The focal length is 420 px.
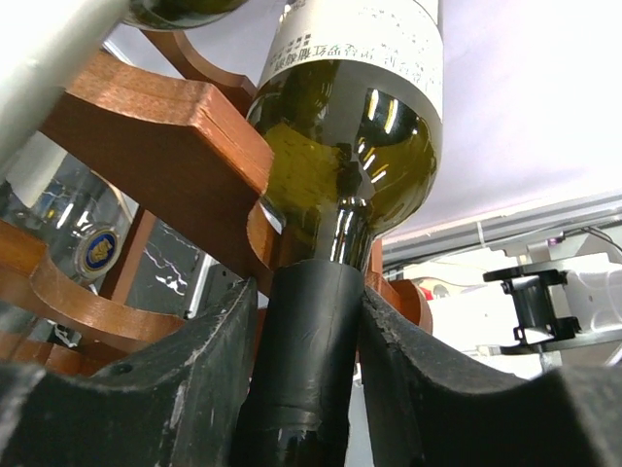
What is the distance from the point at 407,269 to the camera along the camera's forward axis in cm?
70.2

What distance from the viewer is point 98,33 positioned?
0.238 ft

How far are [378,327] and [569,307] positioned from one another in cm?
41.5

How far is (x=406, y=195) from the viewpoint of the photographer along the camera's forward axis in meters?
0.14

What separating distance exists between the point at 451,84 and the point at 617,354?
13.22 inches

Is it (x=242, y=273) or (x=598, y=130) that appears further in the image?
(x=598, y=130)

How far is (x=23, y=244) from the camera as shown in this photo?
15.6 cm

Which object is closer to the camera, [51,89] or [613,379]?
[613,379]

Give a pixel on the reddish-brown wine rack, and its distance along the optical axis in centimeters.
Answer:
(157, 136), 9.4 centimeters

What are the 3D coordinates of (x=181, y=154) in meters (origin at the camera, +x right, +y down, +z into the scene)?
(-0.030, -0.018, 0.097)

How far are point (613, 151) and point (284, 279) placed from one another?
1.916 feet

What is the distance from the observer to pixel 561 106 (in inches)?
18.89

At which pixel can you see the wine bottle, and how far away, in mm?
[346,146], 127 mm

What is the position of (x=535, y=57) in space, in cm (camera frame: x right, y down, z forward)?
(23.3, -18.2, 43.4)

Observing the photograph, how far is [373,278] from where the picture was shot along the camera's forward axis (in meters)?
0.16

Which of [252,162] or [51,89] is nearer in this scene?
[51,89]

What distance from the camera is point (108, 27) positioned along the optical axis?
0.249 ft

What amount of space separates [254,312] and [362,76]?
0.256 ft

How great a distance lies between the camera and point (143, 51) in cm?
36.2
